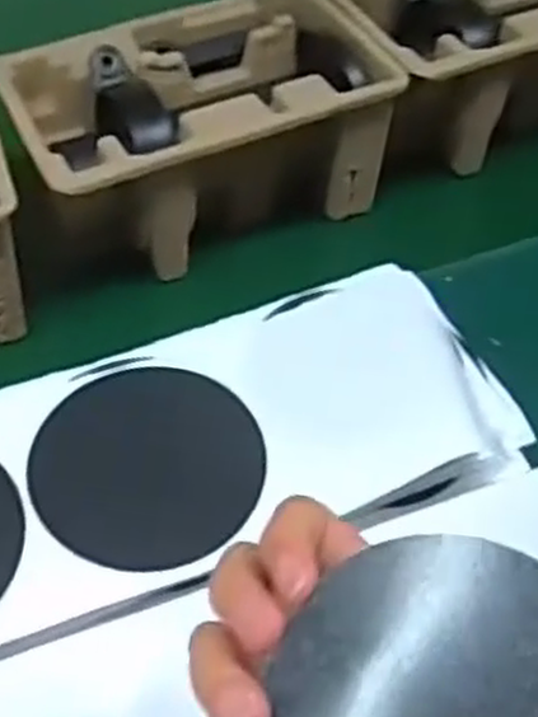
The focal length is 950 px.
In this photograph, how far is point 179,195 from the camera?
1.835 ft

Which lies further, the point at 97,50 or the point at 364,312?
the point at 97,50

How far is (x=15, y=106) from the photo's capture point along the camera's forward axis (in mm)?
557

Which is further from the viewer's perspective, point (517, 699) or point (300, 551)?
point (300, 551)

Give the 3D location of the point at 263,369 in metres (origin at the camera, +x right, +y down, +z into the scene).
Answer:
(-0.002, 0.005, 0.418)

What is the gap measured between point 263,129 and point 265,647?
0.350 meters

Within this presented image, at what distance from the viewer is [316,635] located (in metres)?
0.252

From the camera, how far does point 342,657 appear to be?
0.814ft

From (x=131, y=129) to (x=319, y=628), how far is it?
373 millimetres

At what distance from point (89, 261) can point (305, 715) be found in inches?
16.04

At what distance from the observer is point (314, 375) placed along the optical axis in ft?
1.363

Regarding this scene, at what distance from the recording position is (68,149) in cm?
54.7

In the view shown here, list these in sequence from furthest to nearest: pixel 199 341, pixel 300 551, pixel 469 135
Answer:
pixel 469 135
pixel 199 341
pixel 300 551

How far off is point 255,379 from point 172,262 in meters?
0.204

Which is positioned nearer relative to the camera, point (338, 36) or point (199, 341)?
point (199, 341)

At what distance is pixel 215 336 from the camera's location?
1.424ft

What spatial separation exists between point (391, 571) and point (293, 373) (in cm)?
16.9

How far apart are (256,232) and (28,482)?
306mm

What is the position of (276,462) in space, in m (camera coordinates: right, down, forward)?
(0.003, 0.042, 0.391)

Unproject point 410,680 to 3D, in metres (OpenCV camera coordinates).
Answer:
(0.035, 0.080, 0.243)

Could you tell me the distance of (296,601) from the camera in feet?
0.839

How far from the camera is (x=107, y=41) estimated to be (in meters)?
0.596

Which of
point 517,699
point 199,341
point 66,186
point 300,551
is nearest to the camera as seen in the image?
point 517,699
